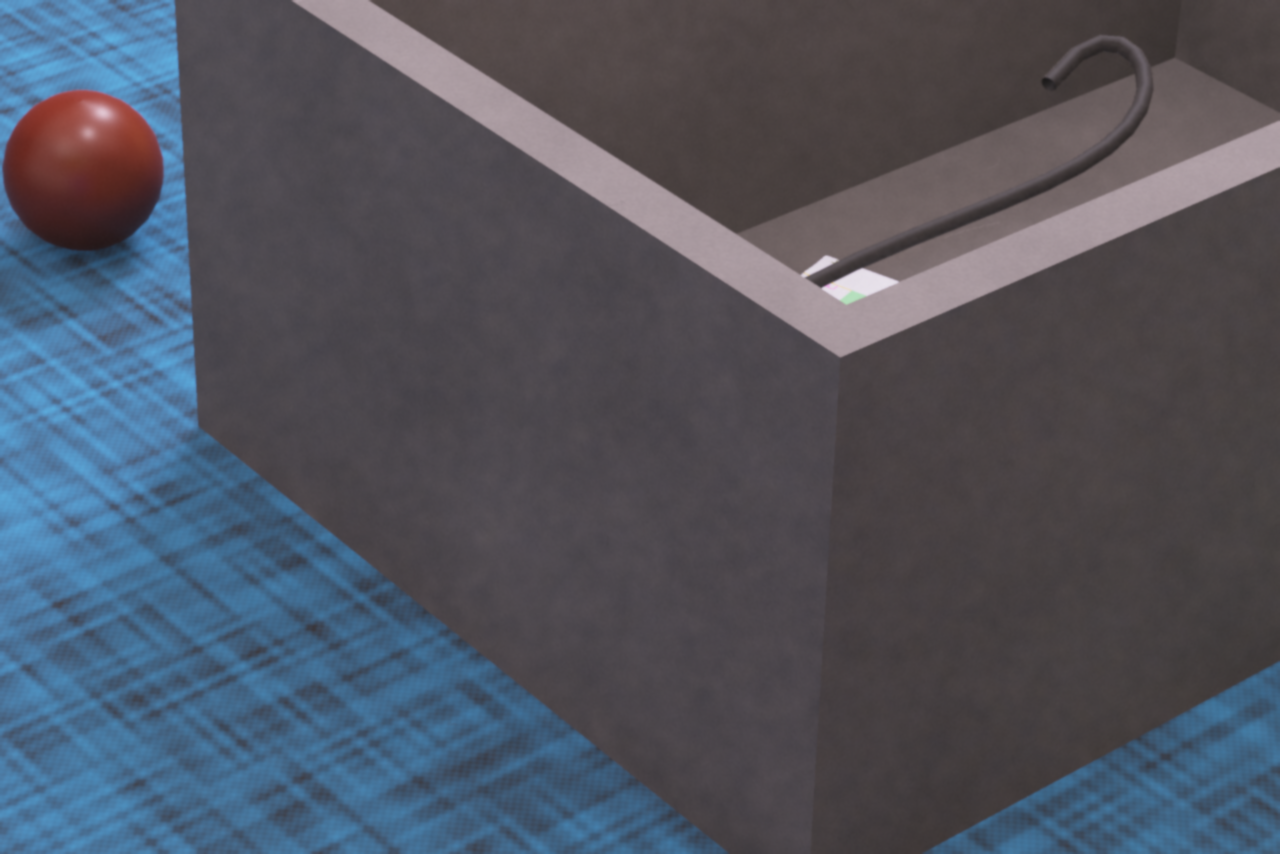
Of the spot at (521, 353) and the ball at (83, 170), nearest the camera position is the spot at (521, 353).
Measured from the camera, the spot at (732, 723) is 0.661 metres away.
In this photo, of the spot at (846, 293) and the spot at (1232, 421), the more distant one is the spot at (846, 293).
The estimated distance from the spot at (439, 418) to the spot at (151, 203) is 0.161 metres.
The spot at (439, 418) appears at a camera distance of 0.708 metres.
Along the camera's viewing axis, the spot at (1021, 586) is 0.660 metres out.
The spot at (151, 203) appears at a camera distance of 0.842 metres.
